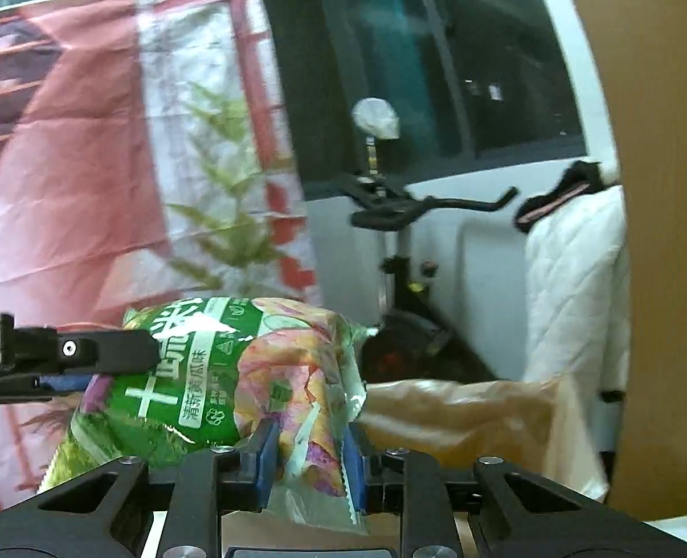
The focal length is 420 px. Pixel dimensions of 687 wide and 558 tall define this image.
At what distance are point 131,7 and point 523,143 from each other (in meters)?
1.295

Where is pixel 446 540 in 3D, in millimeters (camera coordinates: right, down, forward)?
(17, 41, 59)

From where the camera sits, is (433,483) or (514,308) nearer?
(433,483)

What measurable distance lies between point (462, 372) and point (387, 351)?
0.311 metres

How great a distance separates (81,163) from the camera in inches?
35.28

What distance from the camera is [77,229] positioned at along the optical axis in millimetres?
895

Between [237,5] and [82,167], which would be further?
[237,5]

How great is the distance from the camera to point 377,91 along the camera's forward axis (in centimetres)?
190.6

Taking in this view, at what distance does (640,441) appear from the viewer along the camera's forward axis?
20.07 inches

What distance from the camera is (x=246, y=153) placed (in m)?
1.146

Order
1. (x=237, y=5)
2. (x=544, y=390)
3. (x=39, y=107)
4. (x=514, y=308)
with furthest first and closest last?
1. (x=514, y=308)
2. (x=237, y=5)
3. (x=39, y=107)
4. (x=544, y=390)

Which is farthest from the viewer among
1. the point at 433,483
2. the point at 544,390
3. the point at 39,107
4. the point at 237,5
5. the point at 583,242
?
the point at 237,5

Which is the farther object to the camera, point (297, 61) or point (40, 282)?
point (297, 61)

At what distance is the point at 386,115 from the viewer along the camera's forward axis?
1732mm

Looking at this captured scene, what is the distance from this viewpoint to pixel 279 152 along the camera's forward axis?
120.0 cm

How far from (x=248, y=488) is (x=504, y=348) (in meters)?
1.477

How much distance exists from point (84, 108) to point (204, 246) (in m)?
0.498

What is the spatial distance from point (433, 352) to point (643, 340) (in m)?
0.794

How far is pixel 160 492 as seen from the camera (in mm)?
79

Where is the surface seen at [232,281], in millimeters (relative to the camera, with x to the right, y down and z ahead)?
(-294, 4, 1131)

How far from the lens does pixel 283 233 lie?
121.1cm

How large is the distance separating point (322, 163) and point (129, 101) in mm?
1018

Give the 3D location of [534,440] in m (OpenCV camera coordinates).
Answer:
(0.199, 0.158, 0.391)
